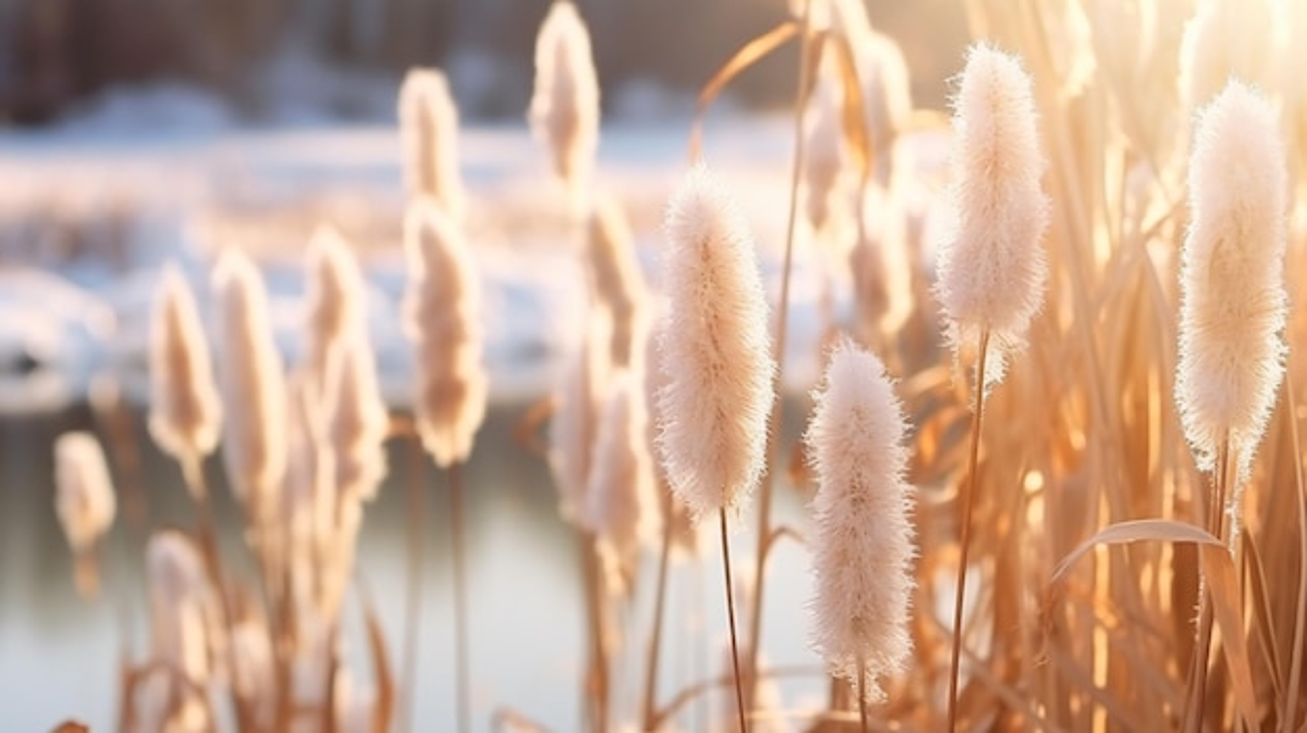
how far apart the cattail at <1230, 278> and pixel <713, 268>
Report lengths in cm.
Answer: 21.4 cm
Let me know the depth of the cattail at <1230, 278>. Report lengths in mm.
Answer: 1202 mm
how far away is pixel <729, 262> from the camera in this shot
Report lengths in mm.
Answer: 1260 mm
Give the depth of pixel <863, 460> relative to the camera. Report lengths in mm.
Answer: 1262 mm
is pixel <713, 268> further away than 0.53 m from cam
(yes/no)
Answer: yes
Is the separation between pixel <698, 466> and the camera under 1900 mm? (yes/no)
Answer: yes
